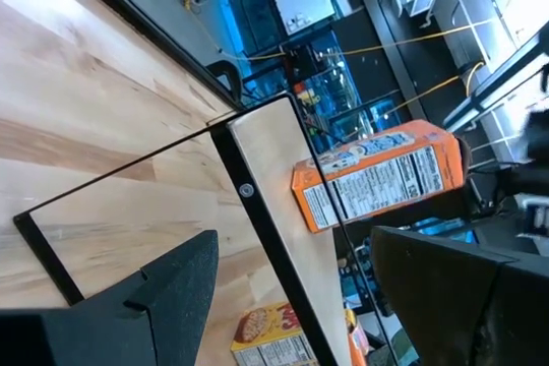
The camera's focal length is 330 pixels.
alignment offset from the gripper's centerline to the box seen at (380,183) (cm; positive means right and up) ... (7.3, -2.3)
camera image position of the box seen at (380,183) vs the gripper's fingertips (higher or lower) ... higher
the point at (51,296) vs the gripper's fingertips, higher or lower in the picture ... lower
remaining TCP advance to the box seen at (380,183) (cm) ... 12.2
